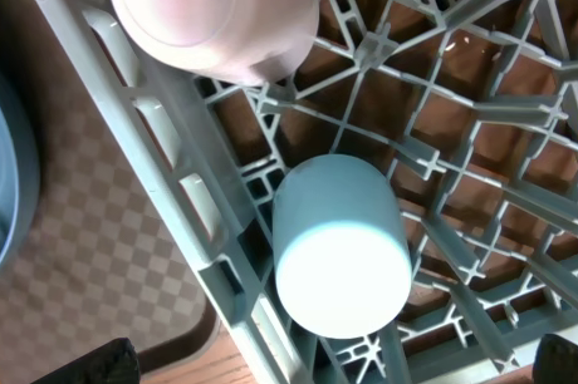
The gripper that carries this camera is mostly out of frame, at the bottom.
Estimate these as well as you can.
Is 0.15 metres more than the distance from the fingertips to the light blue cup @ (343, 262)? yes
